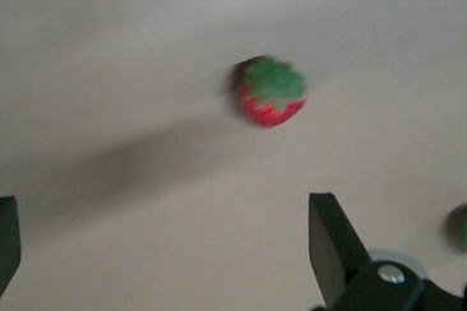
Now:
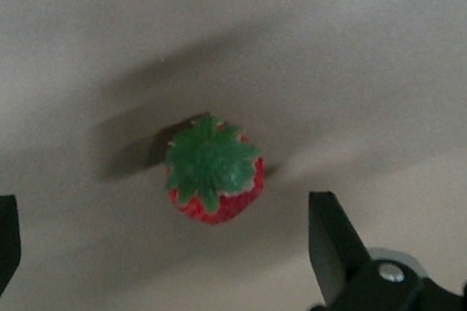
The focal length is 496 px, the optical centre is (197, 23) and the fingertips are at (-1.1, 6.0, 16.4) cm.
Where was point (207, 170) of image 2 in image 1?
[279, 85]
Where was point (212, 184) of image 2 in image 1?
[282, 94]
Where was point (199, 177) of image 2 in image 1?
[274, 90]
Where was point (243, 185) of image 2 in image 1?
[300, 96]
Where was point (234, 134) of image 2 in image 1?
[292, 66]
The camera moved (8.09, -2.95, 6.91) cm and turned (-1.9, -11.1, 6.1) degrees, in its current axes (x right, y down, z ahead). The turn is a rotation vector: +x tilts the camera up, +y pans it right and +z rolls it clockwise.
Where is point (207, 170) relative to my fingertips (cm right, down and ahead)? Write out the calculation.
In image 1: (279, 85)
Lens distortion: small
Without the rotation = (279, 85) rotated by (1.9, 11.1, -6.1) degrees = (387, 56)
Shift in x = 387 - 207 = 180 px
Pixels from centre = 387 - 197 = 190 px
Depth = (focal length * move right - pixels from centre * move ahead) / shift = (496 * 8.09 - 190 * 6.91) / 180 = (4012.64 - 1312.9) / 180 = 2699.74 / 180 = 15.0 cm
Right of the camera = (x - centre x) * depth / focal length = (207 - 197) * 15.0 / 496 = 0.3 cm
Down from the camera = (y - centre y) * depth / focal length = (170 - 23) * 15.0 / 496 = 4.4 cm
Offset = (right, down, depth) - fingertips = (0.3, 4.4, 15.0) - (-1.1, 6.0, 16.4) = (1.4, -1.6, -1.4) cm
If I closed now, would that point be between the fingertips? maybe
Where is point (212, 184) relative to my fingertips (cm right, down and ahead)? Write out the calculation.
In image 1: (282, 94)
Lens distortion: small
Without the rotation = (282, 94) rotated by (1.9, 11.1, -6.1) degrees = (392, 66)
Shift in x = 392 - 212 = 180 px
Pixels from centre = 392 - 197 = 195 px
Depth = (focal length * move right - pixels from centre * move ahead) / shift = (496 * 8.09 - 195 * 6.91) / 180 = (4012.64 - 1347.45) / 180 = 2665.19 / 180 = 14.8 cm
Right of the camera = (x - centre x) * depth / focal length = (212 - 197) * 14.8 / 496 = 0.4 cm
Down from the camera = (y - centre y) * depth / focal length = (184 - 23) * 14.8 / 496 = 4.8 cm
Offset = (right, down, depth) - fingertips = (0.4, 4.8, 14.8) - (-1.1, 6.0, 16.4) = (1.5, -1.2, -1.6) cm
If I closed now, would that point be between the fingertips? maybe
